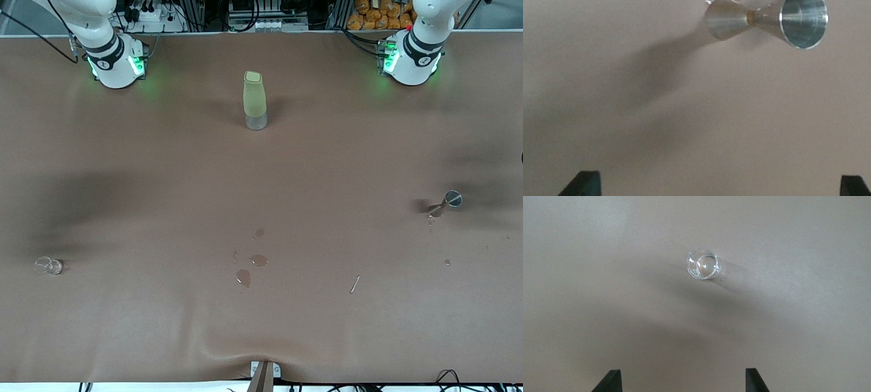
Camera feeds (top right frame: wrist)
Am I, at my fingertips, closer than 100 mm to the jigger @ x=769, y=17? (Y/N)

N

